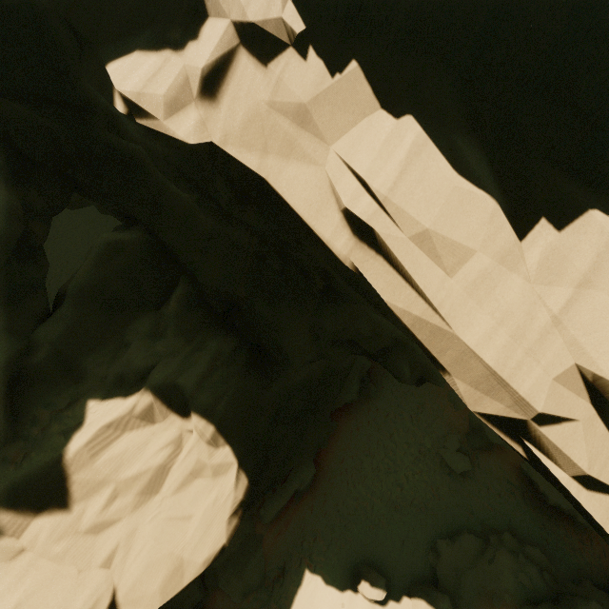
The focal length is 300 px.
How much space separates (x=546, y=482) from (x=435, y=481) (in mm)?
6818

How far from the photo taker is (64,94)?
276 inches

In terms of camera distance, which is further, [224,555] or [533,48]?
[224,555]

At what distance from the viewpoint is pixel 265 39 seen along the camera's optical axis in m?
5.26

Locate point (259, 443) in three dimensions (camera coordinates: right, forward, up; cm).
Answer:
(-173, 1162, -532)

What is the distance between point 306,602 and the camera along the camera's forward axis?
12961 mm

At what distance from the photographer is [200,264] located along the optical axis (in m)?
10.2

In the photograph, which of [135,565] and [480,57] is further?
[135,565]

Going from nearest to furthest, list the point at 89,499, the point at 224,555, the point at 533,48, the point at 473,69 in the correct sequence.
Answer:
the point at 533,48 < the point at 473,69 < the point at 89,499 < the point at 224,555

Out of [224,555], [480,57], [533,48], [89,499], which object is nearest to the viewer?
[533,48]

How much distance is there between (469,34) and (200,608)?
1855 centimetres

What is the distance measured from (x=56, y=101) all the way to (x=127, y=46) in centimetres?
302

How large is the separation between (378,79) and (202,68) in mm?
3044

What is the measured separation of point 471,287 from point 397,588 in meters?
15.7

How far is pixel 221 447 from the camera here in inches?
416

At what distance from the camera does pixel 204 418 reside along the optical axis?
10.2 meters

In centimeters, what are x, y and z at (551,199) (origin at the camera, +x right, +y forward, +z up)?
(368, 454, 157)

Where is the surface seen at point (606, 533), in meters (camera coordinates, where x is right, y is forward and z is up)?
(4.80, 4.84, -3.64)

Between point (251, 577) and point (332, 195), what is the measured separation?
15.7m

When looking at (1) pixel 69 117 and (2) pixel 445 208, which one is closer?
(2) pixel 445 208

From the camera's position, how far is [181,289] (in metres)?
10.7

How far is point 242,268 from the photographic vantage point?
10.1 m

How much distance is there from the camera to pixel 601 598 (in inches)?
608
